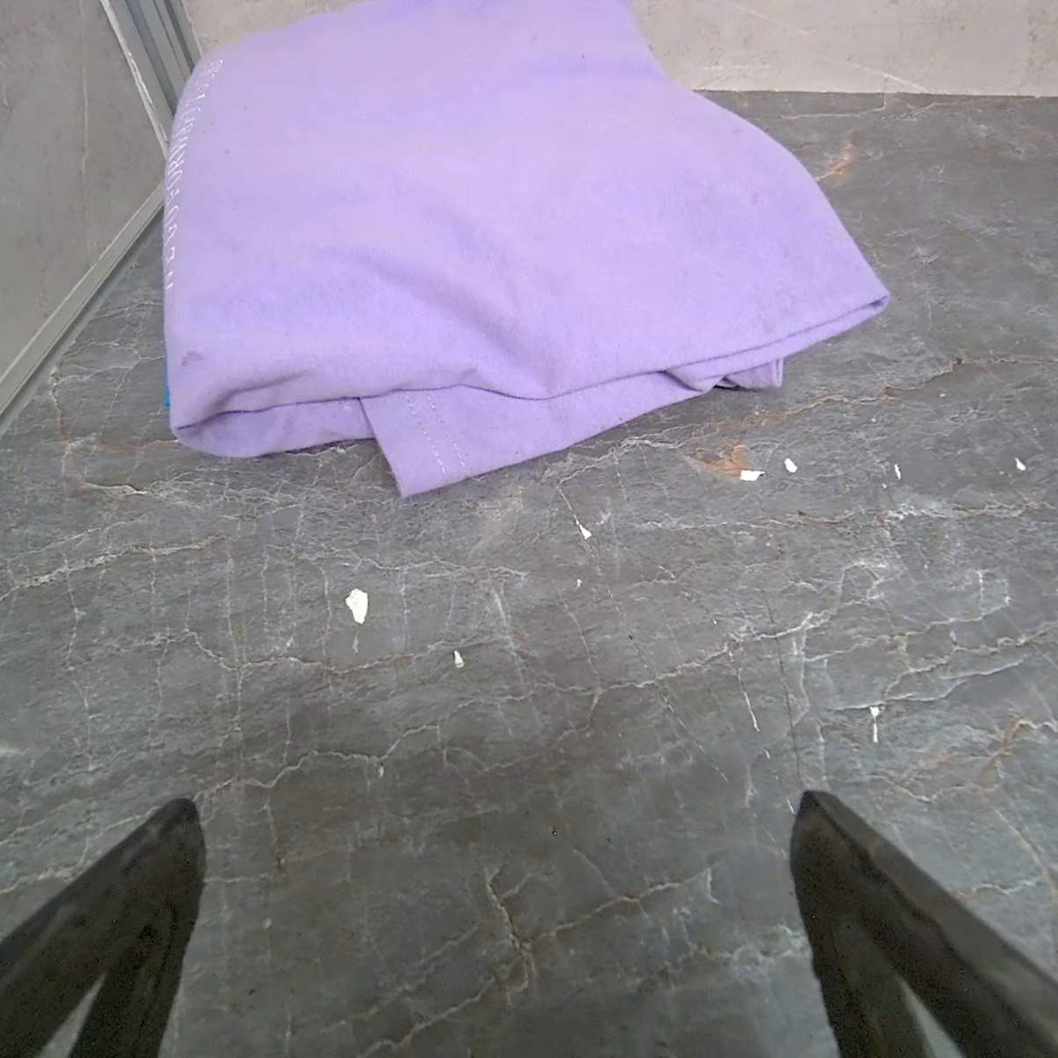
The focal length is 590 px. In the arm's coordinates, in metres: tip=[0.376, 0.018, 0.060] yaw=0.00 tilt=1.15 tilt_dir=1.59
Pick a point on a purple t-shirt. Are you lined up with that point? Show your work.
Purple t-shirt: pixel (491, 244)
Going straight down, the gripper lands at: (509, 889)
Error right in the image ≈ -0.002 m
Error up in the image ≈ 0.166 m
Image right, in the arm's axes = (cos(yaw), sin(yaw)) = (cos(0.00), sin(0.00)) = (1.000, 0.000)
Image up, in the arm's axes = (-sin(yaw), cos(yaw)) = (0.000, 1.000)
Move = error right · image right + error up · image up = -0.002 · (1.000, 0.000) + 0.166 · (0.000, 1.000) = (-0.002, 0.166) m
New position = tip + move = (0.376, 0.018) + (-0.002, 0.166) = (0.374, 0.184) m
Length of the move = √((-0.002)² + 0.166²) = 0.166 m
Lined up (within 0.02 m)? 0.166 ≥ 0.02, so no
